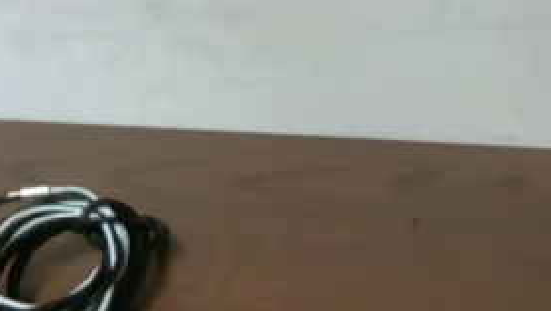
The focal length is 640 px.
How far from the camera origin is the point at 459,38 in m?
0.561

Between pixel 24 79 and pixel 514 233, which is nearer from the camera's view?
pixel 514 233

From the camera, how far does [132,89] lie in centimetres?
63.6

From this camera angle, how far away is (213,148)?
0.599 meters

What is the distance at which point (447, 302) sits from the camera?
1.253ft

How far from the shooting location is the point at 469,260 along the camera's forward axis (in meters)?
0.422

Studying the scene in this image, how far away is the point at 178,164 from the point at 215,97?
0.282ft

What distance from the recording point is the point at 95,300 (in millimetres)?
360

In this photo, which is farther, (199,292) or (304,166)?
(304,166)

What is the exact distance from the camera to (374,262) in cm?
42.4

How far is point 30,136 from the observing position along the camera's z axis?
0.633m

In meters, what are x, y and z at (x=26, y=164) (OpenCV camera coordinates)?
(-0.210, 0.009, 0.579)

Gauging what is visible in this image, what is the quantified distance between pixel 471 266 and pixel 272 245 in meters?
0.138

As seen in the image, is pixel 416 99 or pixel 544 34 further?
pixel 416 99

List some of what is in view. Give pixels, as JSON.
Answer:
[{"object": "cables", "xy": [54, 268]}]

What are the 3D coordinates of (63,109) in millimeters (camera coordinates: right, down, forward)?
(-201, -42, 656)

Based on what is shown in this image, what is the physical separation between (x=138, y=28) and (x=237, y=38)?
0.090 m

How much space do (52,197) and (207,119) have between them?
0.237 m
